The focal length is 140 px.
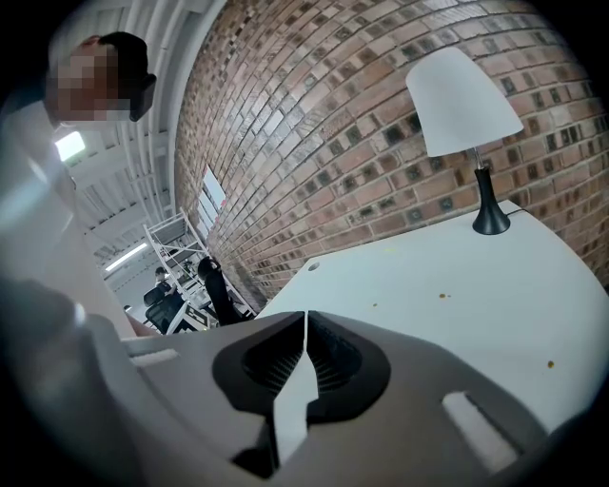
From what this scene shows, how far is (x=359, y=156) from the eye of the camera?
389 mm

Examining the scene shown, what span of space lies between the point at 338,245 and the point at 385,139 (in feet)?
1.397

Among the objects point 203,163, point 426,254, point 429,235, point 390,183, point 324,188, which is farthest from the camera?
point 203,163

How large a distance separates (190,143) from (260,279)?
1.365 m

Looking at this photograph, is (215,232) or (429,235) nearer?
(429,235)

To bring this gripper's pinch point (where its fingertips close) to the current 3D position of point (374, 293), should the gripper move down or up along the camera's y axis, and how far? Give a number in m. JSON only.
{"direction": "down", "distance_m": 0.060}

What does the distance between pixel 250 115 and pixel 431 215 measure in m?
0.809

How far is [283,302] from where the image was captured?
1.557 feet

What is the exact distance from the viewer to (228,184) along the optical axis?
2.717 feet

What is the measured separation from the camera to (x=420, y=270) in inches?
10.09

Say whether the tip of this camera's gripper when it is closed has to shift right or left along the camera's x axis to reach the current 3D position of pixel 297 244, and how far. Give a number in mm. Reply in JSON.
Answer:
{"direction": "left", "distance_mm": 34}

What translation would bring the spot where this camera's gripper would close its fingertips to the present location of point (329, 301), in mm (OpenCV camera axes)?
(70, 101, 243)

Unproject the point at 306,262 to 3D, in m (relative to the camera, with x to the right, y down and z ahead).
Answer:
(0.008, 0.101, 0.714)

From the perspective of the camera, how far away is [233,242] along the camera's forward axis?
1213 mm

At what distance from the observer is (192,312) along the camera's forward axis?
0.220 m

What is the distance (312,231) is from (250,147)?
1.653 ft

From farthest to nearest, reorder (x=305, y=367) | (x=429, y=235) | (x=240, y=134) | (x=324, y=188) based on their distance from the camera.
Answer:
(x=240, y=134)
(x=324, y=188)
(x=429, y=235)
(x=305, y=367)

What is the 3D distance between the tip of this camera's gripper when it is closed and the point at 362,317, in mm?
209

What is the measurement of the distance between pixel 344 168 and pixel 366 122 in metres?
0.159

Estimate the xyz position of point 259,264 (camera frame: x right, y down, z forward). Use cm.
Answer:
(-37.3, 18.7, 112.9)

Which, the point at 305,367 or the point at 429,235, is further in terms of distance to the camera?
the point at 429,235

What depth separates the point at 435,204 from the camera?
1.077 ft

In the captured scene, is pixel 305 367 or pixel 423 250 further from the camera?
pixel 423 250

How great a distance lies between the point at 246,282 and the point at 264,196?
119.6 centimetres

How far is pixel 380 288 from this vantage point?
0.289 metres

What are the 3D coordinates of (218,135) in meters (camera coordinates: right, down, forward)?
(-0.519, -0.638, 0.666)

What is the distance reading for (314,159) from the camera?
1.547 feet
